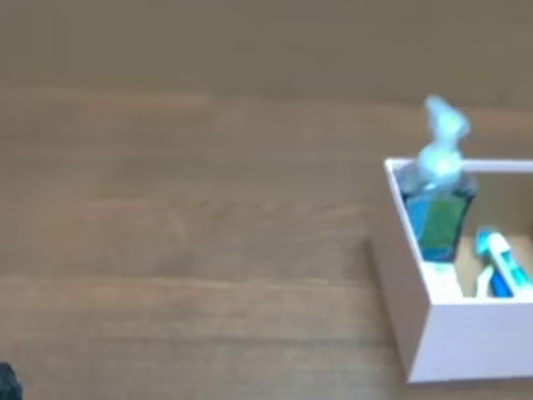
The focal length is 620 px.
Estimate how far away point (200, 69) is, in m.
0.856
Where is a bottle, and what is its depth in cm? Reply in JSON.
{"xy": [434, 183], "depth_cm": 56.6}
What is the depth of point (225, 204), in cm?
68.3
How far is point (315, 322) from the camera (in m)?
0.564
